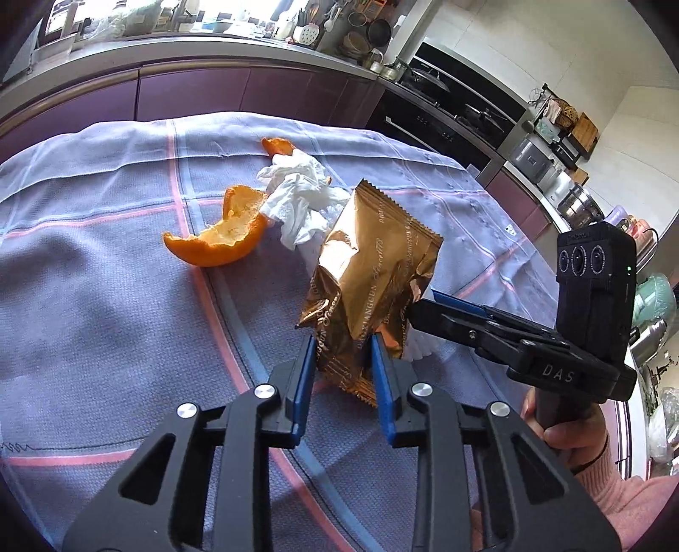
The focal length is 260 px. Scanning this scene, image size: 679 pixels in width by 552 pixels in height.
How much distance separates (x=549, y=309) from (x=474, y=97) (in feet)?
5.448

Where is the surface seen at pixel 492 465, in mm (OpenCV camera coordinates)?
(40, 51, 47)

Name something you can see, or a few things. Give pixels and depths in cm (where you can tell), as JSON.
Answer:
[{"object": "orange peel", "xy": [221, 237], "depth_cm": 13.6}, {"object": "tissue", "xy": [296, 199], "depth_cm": 15.8}, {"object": "gold wrapper", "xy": [374, 271], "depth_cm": 12.2}, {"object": "tablecloth", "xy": [106, 297]}, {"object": "desk", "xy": [85, 297]}]

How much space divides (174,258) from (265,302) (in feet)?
0.203

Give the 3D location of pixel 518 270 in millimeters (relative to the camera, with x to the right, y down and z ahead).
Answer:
(283, -7, 349)

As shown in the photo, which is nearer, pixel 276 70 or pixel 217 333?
pixel 217 333

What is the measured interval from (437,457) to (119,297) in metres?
0.153

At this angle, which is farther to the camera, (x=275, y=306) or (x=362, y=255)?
(x=275, y=306)

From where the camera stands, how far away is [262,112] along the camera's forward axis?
704 mm

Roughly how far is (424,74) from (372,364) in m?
1.753

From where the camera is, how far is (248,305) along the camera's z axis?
137 mm

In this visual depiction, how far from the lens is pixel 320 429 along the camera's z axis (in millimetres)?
110

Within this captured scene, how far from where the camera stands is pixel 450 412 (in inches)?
2.56

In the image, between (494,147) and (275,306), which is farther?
(494,147)

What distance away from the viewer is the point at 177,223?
147 mm

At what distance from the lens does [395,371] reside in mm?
90

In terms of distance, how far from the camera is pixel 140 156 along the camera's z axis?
15.5cm

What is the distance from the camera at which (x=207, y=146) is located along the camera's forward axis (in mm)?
199
